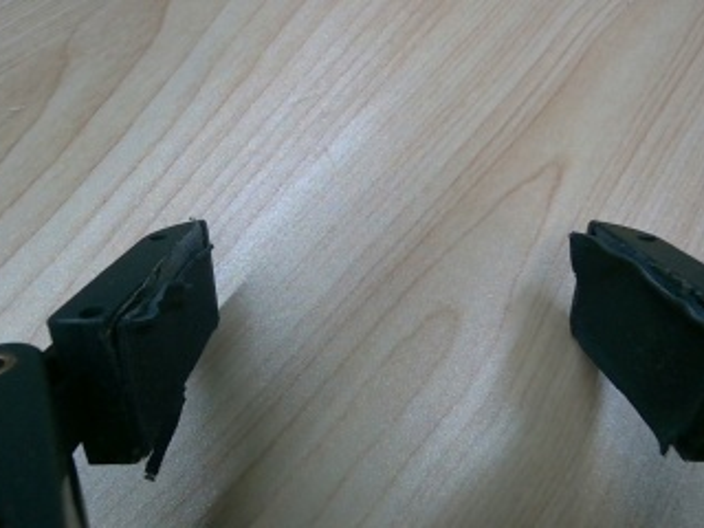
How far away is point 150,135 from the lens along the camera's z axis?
0.122 meters

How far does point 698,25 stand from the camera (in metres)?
0.138

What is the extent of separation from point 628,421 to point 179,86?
133 mm

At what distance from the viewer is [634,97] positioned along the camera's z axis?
12.7cm

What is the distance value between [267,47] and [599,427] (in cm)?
12.6

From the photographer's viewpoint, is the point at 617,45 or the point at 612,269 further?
the point at 617,45

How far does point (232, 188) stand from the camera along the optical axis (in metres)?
0.116

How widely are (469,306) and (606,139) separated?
2.39 inches

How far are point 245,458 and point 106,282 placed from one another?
4.3cm

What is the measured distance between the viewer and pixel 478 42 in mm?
136

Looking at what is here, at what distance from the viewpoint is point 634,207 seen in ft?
0.369

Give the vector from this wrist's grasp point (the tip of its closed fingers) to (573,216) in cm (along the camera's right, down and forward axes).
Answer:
(4.0, -1.3, 0.0)

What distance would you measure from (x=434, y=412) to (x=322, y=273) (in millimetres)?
37

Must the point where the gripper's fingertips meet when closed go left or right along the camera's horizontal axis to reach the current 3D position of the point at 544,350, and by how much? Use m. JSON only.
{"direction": "right", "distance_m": 0.027}

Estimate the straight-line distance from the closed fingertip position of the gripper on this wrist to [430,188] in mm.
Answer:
22

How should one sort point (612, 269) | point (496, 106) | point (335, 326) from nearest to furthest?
point (612, 269) < point (335, 326) < point (496, 106)

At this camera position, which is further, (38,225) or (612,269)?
(38,225)

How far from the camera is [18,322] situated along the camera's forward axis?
4.00 inches

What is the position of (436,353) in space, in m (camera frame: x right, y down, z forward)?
(0.017, 0.018, 0.098)

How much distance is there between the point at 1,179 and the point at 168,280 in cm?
7.5

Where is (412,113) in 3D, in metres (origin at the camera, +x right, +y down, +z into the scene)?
(0.016, -0.040, 0.125)

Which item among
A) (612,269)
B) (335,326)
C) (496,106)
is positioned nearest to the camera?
(612,269)

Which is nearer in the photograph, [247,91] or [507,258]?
[507,258]

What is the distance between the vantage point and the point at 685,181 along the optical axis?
0.379ft

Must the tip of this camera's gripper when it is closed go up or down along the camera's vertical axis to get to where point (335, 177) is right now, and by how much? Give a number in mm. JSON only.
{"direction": "up", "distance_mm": 23}

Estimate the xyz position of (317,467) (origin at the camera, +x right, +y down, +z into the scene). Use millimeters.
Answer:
(-6, 38, 89)

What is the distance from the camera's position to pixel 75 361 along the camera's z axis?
62 millimetres
